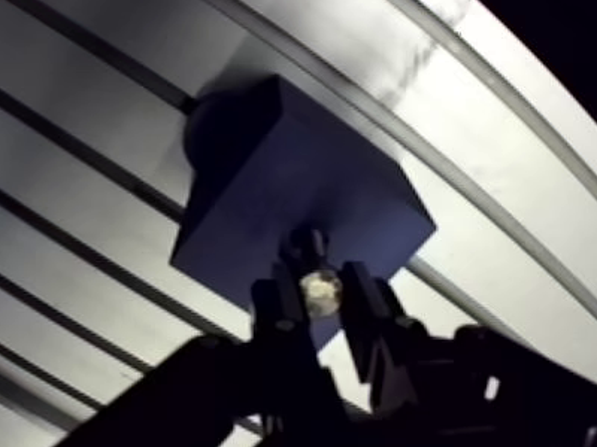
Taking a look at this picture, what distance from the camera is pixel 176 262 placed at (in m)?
0.217

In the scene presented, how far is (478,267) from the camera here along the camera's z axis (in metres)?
0.307

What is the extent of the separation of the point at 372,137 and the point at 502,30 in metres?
0.084

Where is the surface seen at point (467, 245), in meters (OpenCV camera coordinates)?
(0.092, 0.011, 0.300)

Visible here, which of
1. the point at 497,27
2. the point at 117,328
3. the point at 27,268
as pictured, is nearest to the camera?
the point at 497,27

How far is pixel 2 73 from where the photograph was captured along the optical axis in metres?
0.246

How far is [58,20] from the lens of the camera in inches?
9.56

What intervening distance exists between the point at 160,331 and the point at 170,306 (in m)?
0.017

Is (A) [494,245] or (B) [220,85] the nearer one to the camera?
(B) [220,85]

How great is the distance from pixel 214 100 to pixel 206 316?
126mm

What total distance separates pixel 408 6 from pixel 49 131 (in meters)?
0.185

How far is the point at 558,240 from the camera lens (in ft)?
0.992

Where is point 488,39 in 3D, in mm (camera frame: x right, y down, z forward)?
(93, -87, 253)

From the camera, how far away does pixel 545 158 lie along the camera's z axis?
0.920 ft

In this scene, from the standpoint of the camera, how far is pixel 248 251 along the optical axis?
216 millimetres

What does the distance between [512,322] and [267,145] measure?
0.677 ft

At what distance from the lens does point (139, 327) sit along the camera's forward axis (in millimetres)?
315

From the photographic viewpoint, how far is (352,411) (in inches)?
13.58

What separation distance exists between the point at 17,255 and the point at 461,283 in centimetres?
24.8

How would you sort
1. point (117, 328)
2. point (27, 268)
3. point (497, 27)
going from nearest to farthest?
point (497, 27)
point (27, 268)
point (117, 328)

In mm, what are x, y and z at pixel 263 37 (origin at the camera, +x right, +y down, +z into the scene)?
(-15, -85, 253)

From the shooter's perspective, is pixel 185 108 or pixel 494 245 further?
pixel 494 245

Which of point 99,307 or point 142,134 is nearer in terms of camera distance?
point 142,134
